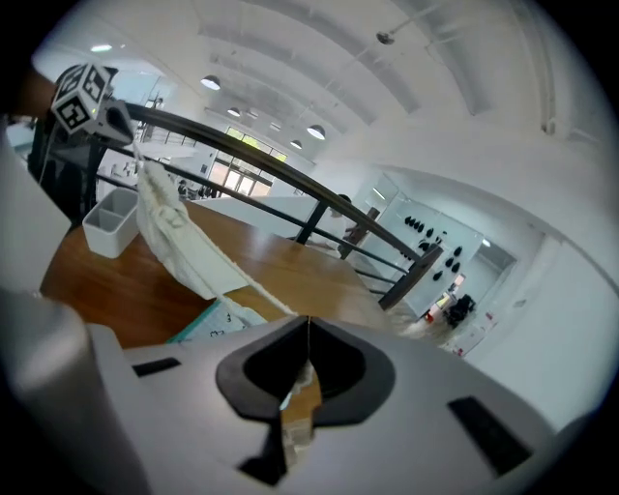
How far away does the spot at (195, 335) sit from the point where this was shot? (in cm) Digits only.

16

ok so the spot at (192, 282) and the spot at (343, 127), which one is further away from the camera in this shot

spot at (343, 127)

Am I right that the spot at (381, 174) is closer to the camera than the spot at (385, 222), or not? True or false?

true

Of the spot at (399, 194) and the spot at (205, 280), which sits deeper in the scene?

spot at (399, 194)

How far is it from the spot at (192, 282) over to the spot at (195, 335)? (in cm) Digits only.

10

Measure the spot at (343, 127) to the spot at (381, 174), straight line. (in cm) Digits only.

254

